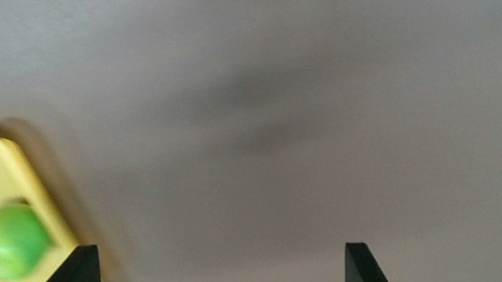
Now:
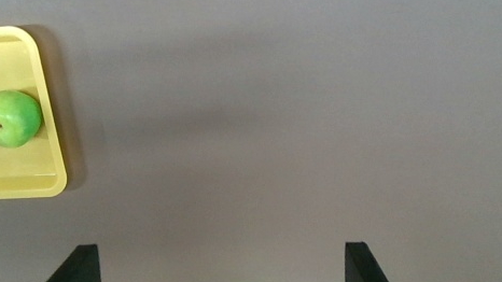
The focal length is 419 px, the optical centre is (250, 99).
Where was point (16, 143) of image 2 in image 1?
[19, 276]
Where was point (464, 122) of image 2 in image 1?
out of view
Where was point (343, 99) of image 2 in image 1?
[470, 147]
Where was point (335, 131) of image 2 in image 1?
[465, 197]
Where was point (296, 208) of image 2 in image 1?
out of view
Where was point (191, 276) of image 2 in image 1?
out of view
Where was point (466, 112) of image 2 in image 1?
out of view
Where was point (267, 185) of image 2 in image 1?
hidden
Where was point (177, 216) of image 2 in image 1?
out of view
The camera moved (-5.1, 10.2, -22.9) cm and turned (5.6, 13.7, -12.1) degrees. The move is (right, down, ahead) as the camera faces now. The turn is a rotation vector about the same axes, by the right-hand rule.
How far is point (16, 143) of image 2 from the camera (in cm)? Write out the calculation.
Same point in image 1: (19, 276)
Lens distortion: small
With the camera's turn undone = (19, 276) rotated by (-5.6, -13.7, 12.1) degrees = (-200, 290)
Disparity in x = -200 − 16 = -216 px
Pixels from centre = -200 − 250 = -450 px
Depth = (focal length × move right − pixels from centre × move ahead) ÷ disparity = (419 × (-5.1) − (-450) × (-22.9)) ÷ (-216) = (-2136.9 − 10305) ÷ (-216) = -12441.9 ÷ (-216) = 57.6 cm
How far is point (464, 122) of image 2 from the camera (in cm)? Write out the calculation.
Same point in image 1: out of view, so can't triangulate
Depth ≈ 59.1 cm
